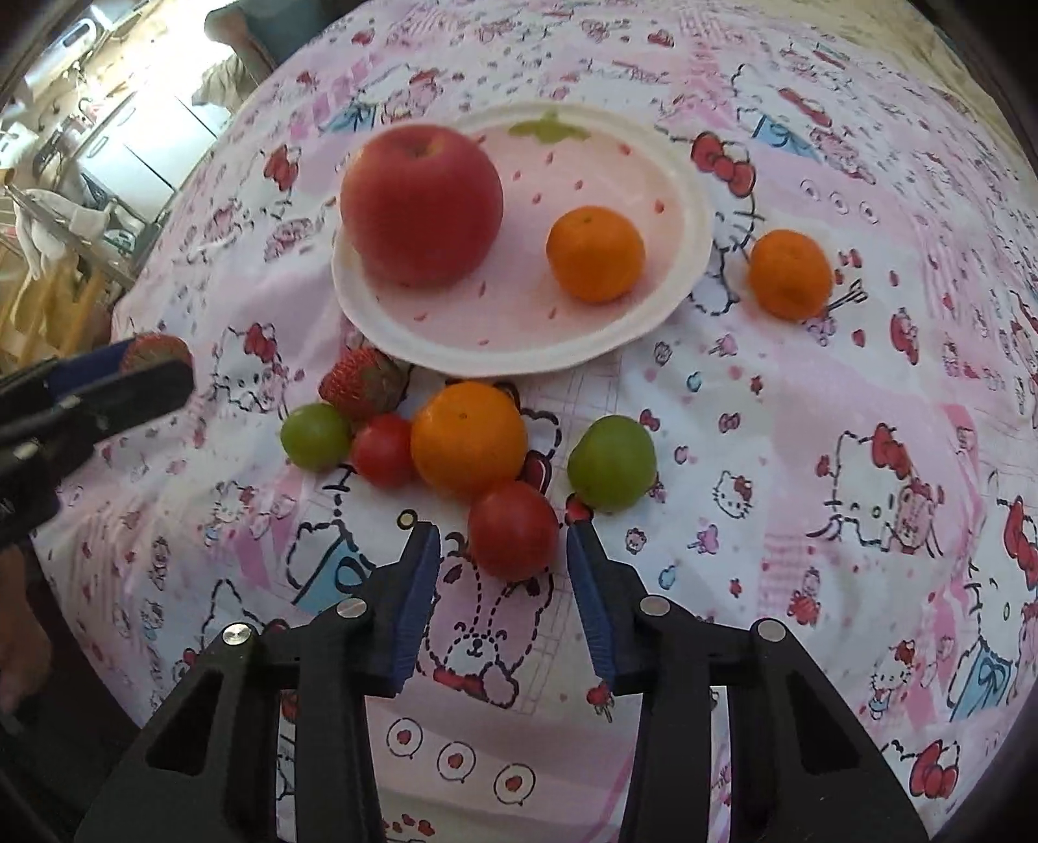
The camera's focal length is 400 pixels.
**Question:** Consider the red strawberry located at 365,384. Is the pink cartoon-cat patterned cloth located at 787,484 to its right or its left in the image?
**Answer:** right

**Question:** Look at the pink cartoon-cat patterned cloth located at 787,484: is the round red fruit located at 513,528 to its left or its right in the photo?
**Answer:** left

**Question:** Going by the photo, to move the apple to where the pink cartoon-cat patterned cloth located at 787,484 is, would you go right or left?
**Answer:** right

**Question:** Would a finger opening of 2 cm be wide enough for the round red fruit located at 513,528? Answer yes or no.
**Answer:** no

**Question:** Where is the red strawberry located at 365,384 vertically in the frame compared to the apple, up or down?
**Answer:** down

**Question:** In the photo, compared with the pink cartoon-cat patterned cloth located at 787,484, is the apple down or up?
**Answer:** up

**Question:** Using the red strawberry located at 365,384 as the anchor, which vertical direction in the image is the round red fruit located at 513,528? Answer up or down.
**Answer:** down

